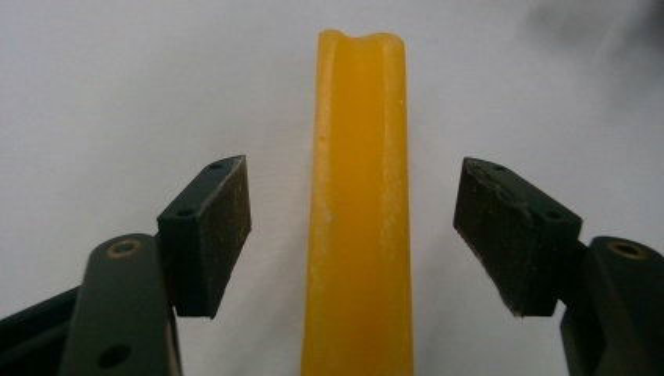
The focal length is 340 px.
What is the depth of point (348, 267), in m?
0.096
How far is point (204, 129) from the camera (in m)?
0.174
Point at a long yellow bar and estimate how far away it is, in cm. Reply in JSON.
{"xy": [357, 326], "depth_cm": 9.2}
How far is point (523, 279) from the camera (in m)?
0.076
